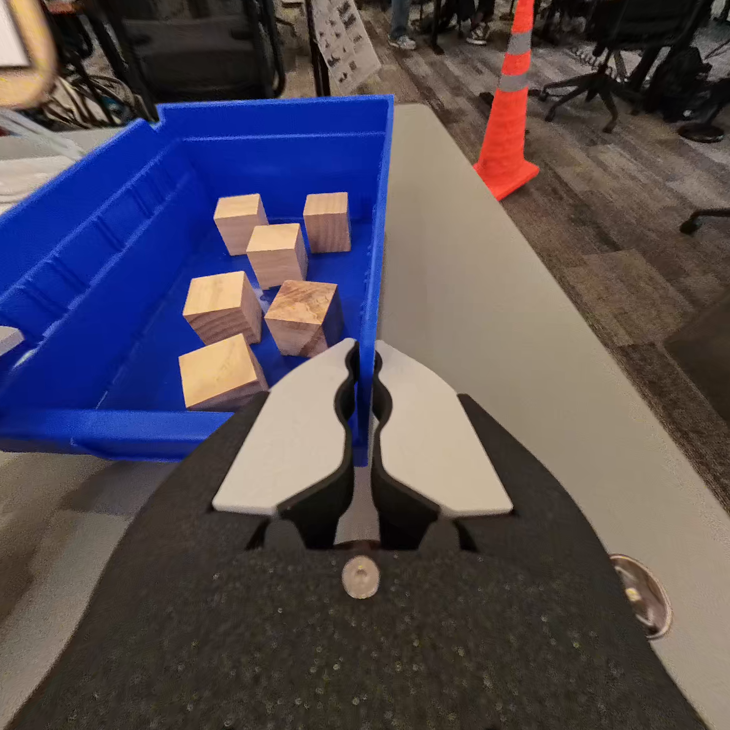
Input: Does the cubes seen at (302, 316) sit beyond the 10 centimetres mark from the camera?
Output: yes
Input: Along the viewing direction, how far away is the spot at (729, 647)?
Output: around 14.6 centimetres
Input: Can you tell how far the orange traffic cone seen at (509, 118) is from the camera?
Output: around 140.0 centimetres
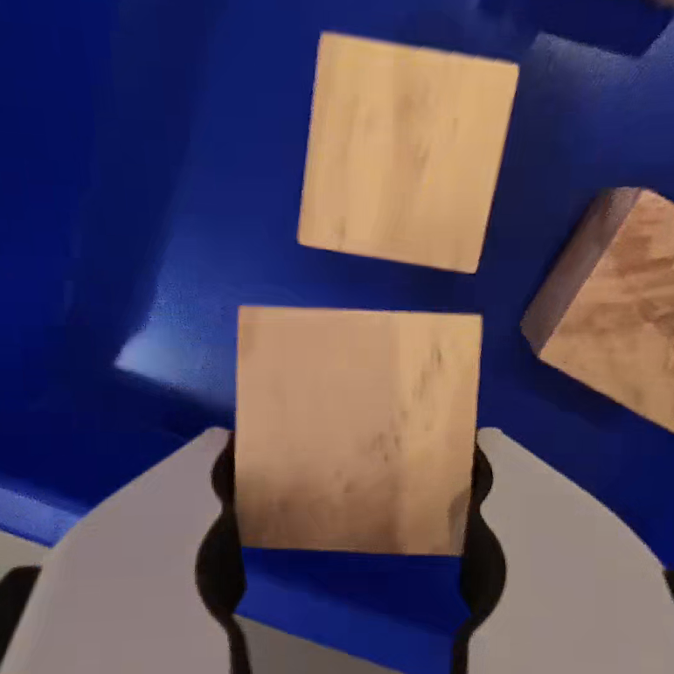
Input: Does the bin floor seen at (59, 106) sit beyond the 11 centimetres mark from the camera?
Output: yes
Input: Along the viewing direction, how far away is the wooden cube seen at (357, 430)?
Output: around 11.3 centimetres
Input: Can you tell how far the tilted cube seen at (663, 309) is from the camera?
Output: around 15.1 centimetres
